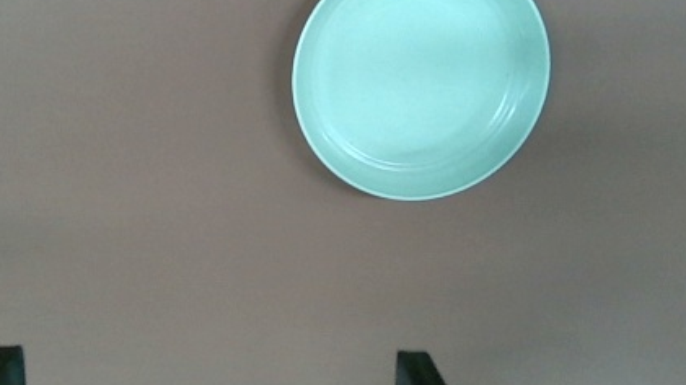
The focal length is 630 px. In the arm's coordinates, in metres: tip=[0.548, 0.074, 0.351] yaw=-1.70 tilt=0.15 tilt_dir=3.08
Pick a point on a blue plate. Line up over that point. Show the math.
Blue plate: at (422, 59)
Going straight down, the gripper lands at: (235, 91)
Offset right in the image: about 0.150 m
Offset up in the image: about 0.026 m
Image right, in the arm's axes = (cos(yaw), sin(yaw)) = (cos(-1.70), sin(-1.70)) = (-0.129, -0.992)
Image up, in the arm's axes = (-sin(yaw), cos(yaw)) = (0.992, -0.129)
Move = offset right * image right + offset up * image up = 0.150 * (-0.129, -0.992) + 0.026 * (0.992, -0.129) = (0.006, -0.152) m
Target = tip + move = (0.548, 0.074) + (0.006, -0.152) = (0.554, -0.078) m
Distance to move = sqrt(0.006^2 + (-0.152)^2) = 0.152 m
Already lined up (within 0.02 m)? 0.152 >= 0.02, so no
